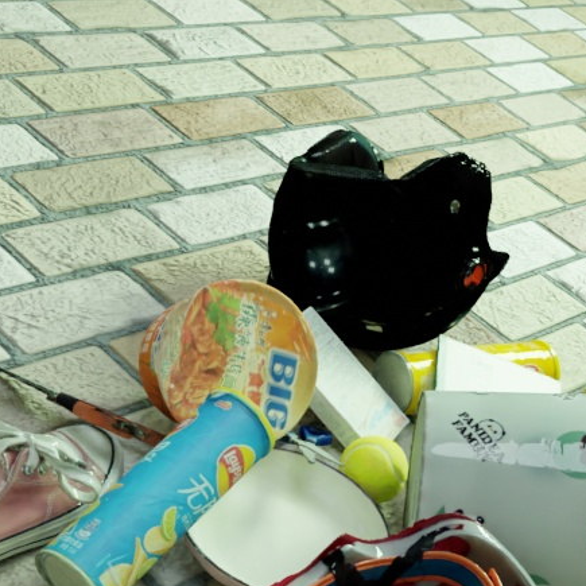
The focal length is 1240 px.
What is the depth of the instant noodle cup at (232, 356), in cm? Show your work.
Opposite edges: (139, 359), (317, 359)
Physical size ~ 16.2 cm
Size in the image = 317 - 139 = 178 px
Distance = focal length * physical size / size in the image = 1240 * 16.2 / 178 = 112.9 cm
